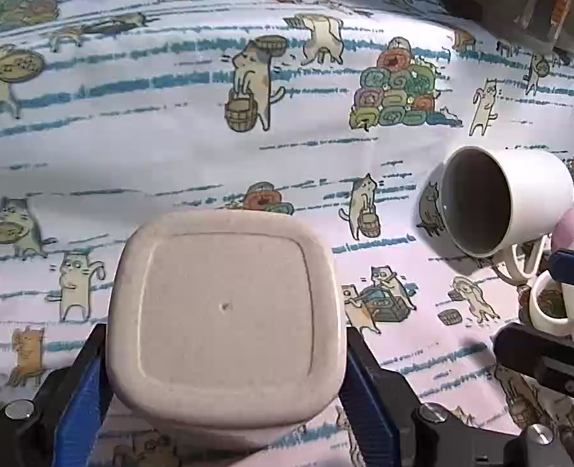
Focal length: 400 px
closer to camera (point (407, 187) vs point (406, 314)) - Point (406, 314).
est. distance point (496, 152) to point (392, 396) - 24.3cm.
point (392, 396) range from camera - 8.5cm.
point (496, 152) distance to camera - 26.4cm.
